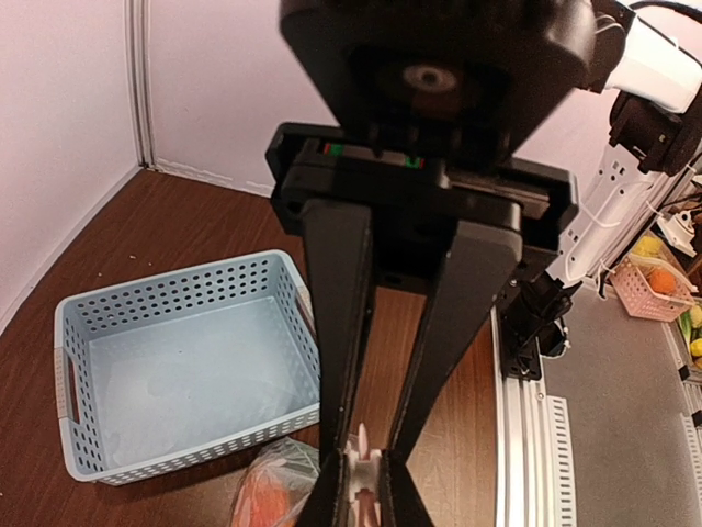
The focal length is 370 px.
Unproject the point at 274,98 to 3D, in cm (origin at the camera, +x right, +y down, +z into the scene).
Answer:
(-14.6, -29.7, 56.3)

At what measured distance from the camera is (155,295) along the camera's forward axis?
1.299 ft

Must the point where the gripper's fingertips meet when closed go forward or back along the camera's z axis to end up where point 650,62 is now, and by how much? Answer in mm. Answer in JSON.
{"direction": "forward", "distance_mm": 72}

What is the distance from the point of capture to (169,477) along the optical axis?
0.32 metres

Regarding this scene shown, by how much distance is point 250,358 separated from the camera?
43.3 cm

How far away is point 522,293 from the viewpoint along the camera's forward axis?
1.659 ft

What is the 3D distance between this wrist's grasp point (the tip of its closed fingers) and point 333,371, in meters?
0.03

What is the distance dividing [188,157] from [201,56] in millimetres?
216

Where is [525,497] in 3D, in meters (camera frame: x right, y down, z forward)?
(0.207, 0.280, 0.375)

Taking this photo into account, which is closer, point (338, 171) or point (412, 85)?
point (412, 85)

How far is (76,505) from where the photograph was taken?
0.26 metres

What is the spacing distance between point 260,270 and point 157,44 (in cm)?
48.0

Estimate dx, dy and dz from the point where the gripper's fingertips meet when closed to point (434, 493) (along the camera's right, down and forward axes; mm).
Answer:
(83, 197, 274)

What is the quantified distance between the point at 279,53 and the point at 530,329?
1.916ft

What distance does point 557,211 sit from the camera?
0.10m

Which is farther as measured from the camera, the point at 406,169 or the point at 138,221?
the point at 138,221

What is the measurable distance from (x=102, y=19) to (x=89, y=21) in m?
0.03

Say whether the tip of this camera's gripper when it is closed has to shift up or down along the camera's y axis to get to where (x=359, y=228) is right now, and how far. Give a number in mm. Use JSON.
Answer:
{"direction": "up", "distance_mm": 65}

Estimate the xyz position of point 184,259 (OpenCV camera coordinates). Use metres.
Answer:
(-0.266, -0.023, 0.514)

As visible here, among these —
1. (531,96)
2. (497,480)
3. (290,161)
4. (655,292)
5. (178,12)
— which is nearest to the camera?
(531,96)

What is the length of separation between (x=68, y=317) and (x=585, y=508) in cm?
69.7

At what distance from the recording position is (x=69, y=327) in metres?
0.33

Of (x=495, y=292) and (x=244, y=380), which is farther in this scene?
(x=244, y=380)

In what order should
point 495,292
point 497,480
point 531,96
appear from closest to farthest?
point 531,96, point 495,292, point 497,480

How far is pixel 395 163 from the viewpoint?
0.10 meters

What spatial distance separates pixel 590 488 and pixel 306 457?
1.316 feet

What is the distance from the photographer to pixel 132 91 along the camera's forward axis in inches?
21.58
